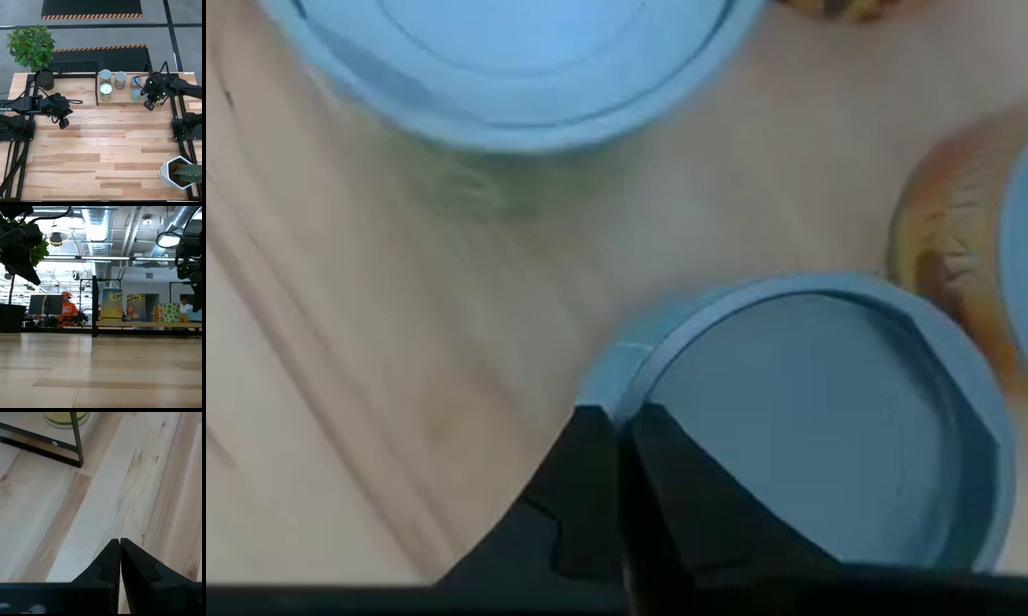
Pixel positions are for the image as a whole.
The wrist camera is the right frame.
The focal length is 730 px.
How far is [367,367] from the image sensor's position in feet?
0.579

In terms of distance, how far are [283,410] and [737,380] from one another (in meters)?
0.117

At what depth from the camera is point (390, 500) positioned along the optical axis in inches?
6.95

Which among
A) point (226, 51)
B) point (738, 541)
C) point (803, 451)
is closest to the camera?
point (738, 541)

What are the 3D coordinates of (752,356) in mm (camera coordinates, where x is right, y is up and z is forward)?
(21, -8, 120)

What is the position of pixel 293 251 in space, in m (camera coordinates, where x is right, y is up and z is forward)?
(-0.081, 0.014, 0.174)

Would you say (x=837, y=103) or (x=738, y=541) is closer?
(x=738, y=541)

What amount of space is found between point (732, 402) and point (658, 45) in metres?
0.057

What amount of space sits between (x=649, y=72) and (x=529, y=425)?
11.3cm

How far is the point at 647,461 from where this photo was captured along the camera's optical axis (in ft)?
0.280

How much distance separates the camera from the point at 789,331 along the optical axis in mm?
121

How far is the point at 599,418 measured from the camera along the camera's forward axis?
0.331ft

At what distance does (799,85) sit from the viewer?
191mm

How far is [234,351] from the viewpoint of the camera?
171 mm

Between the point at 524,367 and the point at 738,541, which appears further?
the point at 524,367

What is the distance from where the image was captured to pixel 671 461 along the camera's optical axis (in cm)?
8.6

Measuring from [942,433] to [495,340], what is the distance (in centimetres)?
10.2
